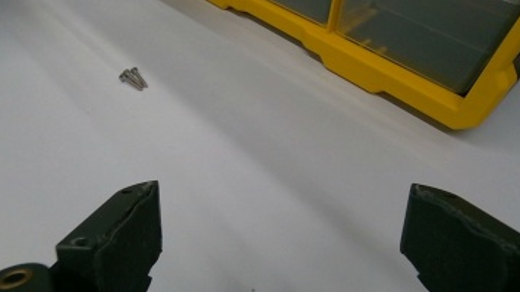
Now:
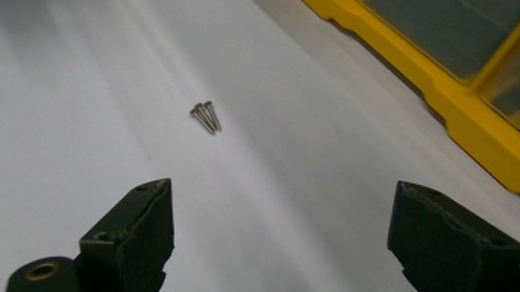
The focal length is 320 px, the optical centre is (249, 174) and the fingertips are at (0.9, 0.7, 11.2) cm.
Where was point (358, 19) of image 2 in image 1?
[247, 1]
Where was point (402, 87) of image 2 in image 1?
[287, 43]
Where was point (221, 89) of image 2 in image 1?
[144, 60]
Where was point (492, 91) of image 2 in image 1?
[345, 28]
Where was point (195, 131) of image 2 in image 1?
[125, 90]
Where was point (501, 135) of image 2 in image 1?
[357, 54]
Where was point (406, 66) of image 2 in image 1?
[285, 25]
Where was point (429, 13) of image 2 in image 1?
out of view
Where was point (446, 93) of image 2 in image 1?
[313, 34]
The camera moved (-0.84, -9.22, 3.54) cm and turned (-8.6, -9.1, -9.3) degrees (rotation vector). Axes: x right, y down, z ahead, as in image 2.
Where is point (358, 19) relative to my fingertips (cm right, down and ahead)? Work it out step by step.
Match in image 1: (247, 1)
Lens distortion: small
Corrected for the turn = (247, 1) rotated by (8.6, 9.1, 9.3) degrees = (336, -65)
Parallax in y = -65 − 19 = -84 px
Pixels from centre = -65 − 174 = -239 px
Depth = (focal length × move down − pixels from centre × move ahead) ÷ parallax = (320 × (-9.22) − (-239) × 3.54) ÷ (-84) = (-2950.4 − (-846.06)) ÷ (-84) = -2104.34 ÷ (-84) = 25.1 cm
Right of the camera = (x − centre x) × depth ÷ focal length = (358 − 249) × 25.1 ÷ 320 = 8.5 cm
Down from the camera = (y − centre y) × depth ÷ focal length = (19 − 174) × 25.1 ÷ 320 = -12.2 cm
From the fingertips = (right, down, depth) − fingertips = (8.5, -12.2, 25.1) − (0.9, 0.7, 11.2) = (7.6, -12.9, 13.9) cm
Between the fingers? no
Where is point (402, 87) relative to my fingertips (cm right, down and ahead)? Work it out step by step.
Match in image 1: (287, 43)
Lens distortion: small
Corrected for the turn = (287, 43) rotated by (8.6, 9.1, 9.3) degrees = (373, -10)
Parallax in y = -10 − 87 = -97 px
Pixels from centre = -10 − 174 = -184 px
Depth = (focal length × move down − pixels from centre × move ahead) ÷ parallax = (320 × (-9.22) − (-184) × 3.54) ÷ (-97) = (-2950.4 − (-651.36)) ÷ (-97) = -2299.04 ÷ (-97) = 23.7 cm
Right of the camera = (x − centre x) × depth ÷ focal length = (402 − 249) × 23.7 ÷ 320 = 11.3 cm
Down from the camera = (y − centre y) × depth ÷ focal length = (87 − 174) × 23.7 ÷ 320 = -6.4 cm
From the fingertips = (right, down, depth) − fingertips = (11.3, -6.4, 23.7) − (0.9, 0.7, 11.2) = (10.4, -7.1, 12.5) cm
Between the fingers? no
